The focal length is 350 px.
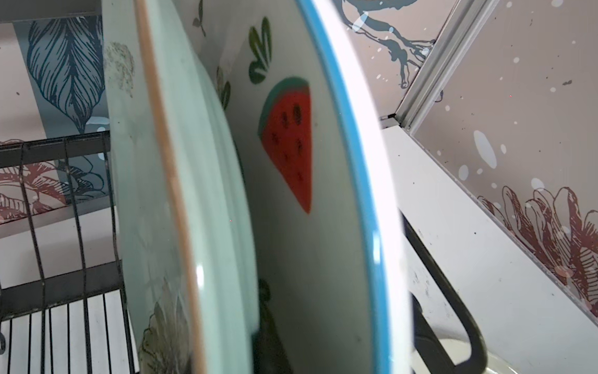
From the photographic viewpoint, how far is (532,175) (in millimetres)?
638

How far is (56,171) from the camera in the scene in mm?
411

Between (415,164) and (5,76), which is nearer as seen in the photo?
(5,76)

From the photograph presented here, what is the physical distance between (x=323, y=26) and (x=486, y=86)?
0.67 metres

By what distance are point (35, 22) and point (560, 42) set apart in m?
0.67

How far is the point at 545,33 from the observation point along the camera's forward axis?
22.01 inches

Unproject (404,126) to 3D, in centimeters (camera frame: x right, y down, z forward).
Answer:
(21.3, -12.4, 78.5)

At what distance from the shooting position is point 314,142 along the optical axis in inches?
2.97

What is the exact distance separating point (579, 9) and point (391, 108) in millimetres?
312

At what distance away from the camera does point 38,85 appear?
12.90 inches

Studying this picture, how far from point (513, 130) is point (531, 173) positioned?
6.7 centimetres

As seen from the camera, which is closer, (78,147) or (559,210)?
(78,147)

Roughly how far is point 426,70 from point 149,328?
679mm

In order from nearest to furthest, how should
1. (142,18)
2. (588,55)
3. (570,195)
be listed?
(142,18) < (588,55) < (570,195)

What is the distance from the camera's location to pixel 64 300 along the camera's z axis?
1.121 ft

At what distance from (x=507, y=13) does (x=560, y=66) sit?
0.349ft

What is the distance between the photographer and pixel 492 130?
26.20 inches

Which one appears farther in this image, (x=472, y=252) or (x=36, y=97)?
(x=472, y=252)

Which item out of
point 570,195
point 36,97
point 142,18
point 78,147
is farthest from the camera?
point 570,195

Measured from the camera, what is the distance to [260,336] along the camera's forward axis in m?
0.08

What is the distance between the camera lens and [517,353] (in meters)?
0.51

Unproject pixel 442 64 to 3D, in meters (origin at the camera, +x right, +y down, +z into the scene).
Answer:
(0.256, -0.214, 0.683)

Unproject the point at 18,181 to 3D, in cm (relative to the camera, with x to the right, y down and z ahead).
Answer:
(-35.2, -0.4, 38.8)
